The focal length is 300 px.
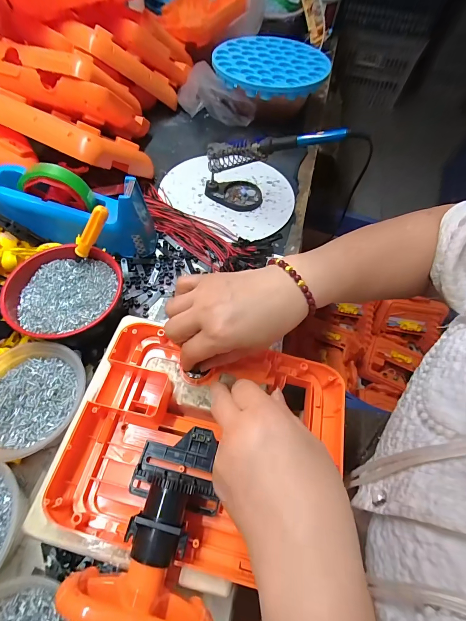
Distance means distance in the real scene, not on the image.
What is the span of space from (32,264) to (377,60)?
7.974 feet

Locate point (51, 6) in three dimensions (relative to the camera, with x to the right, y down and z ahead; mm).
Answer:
(-284, -474, 465)

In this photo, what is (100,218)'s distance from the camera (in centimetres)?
32.5

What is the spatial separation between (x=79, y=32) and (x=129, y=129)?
0.144 meters

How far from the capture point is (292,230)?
0.510 metres

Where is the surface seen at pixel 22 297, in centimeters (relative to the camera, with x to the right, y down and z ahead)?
(-24.7, -1.5, 34.5)

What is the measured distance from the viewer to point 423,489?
0.215 meters

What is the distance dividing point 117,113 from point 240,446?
554 mm

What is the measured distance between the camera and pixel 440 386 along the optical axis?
9.48 inches

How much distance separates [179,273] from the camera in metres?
0.440

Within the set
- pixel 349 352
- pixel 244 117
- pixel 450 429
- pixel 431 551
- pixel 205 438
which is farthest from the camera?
pixel 349 352

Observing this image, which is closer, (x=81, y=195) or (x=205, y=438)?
(x=205, y=438)

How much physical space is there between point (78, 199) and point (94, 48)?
298mm

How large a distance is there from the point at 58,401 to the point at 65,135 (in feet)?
1.096

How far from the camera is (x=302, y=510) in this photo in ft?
0.535

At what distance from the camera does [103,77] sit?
1.547 ft

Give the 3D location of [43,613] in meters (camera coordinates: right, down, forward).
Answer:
(-0.146, 0.231, 0.225)

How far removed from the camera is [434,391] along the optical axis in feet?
0.794

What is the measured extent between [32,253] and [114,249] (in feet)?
0.335

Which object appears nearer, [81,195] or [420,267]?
[420,267]

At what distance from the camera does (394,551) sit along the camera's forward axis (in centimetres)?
22.0

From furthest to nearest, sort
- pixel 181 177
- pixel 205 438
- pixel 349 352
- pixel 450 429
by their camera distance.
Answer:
pixel 349 352
pixel 181 177
pixel 205 438
pixel 450 429

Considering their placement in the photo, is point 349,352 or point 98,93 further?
point 349,352
